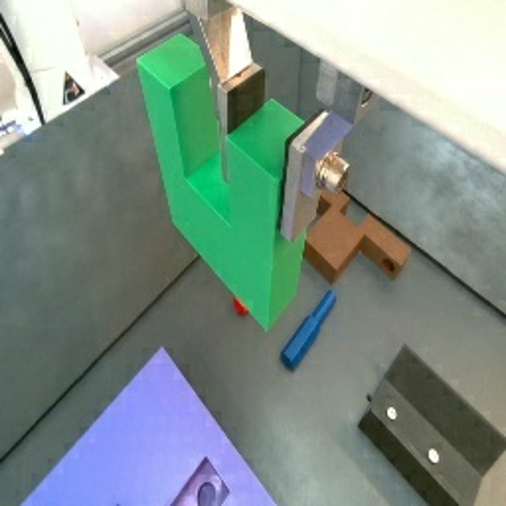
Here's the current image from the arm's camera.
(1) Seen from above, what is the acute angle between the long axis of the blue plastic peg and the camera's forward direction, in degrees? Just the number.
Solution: 42
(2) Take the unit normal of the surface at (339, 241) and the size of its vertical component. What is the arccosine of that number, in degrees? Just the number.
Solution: 0
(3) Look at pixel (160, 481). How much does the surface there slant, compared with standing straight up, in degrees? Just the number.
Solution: 88
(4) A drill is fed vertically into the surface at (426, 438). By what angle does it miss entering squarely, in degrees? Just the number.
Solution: 1
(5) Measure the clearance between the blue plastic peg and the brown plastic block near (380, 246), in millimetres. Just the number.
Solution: 81
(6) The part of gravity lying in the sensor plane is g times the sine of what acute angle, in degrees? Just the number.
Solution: 36
